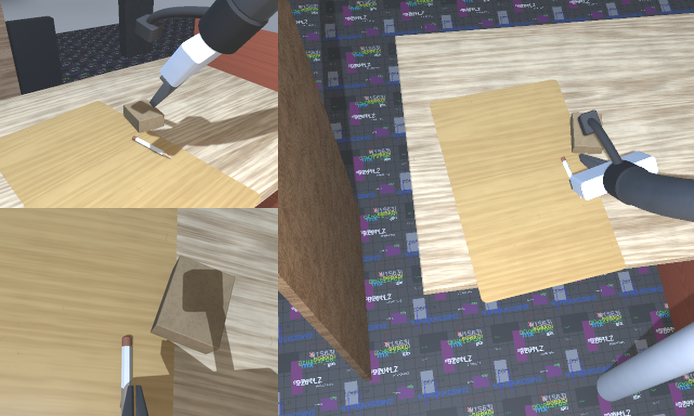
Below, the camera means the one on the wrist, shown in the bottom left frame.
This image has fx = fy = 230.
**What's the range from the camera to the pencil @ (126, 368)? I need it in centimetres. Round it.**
21

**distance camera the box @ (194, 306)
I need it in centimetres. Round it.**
21

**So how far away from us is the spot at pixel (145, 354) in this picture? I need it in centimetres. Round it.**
22

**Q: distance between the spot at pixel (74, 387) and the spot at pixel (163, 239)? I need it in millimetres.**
186

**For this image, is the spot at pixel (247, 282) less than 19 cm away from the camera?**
no

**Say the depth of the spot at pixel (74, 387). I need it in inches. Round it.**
8

